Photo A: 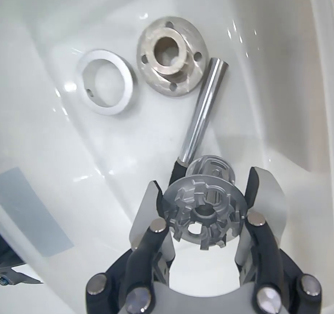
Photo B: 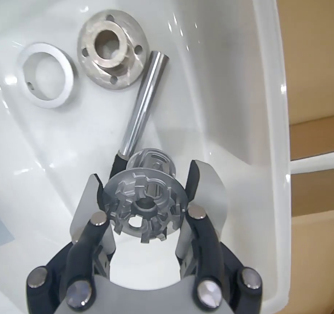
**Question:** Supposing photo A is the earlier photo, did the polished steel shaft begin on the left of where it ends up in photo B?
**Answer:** no

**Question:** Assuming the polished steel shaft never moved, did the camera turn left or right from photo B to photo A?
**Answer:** left

